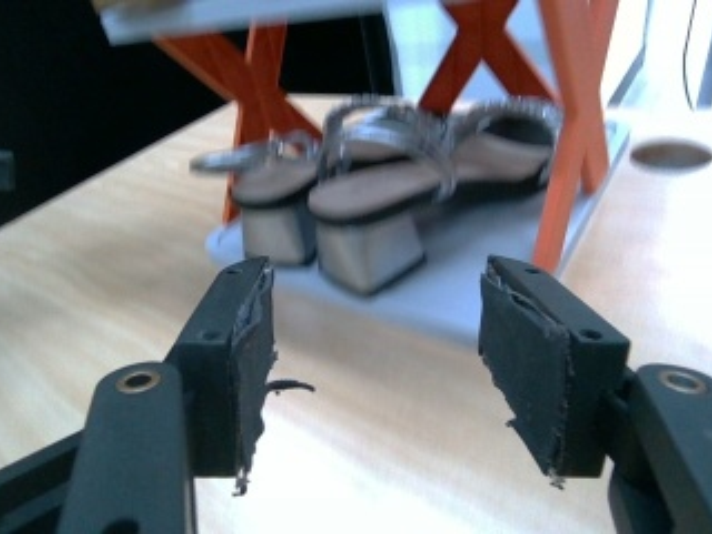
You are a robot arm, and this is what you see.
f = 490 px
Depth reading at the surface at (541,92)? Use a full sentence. The depth of the surface at (541,92) is 16 inches.
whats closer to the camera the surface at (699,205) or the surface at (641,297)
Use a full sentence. Of the surface at (641,297) and the surface at (699,205), the one nearer the lens is the surface at (641,297).
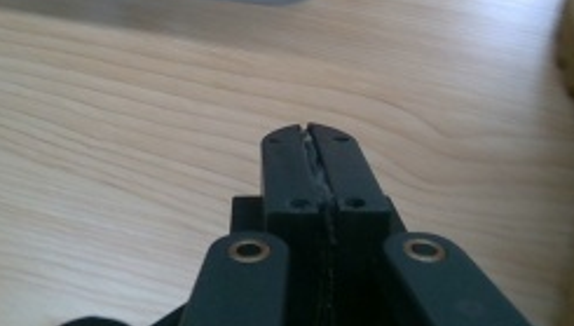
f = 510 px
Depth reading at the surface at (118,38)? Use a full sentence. The depth of the surface at (118,38) is 10 inches.
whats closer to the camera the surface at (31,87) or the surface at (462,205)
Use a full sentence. Of the surface at (462,205) and the surface at (31,87), the one nearer the lens is the surface at (462,205).
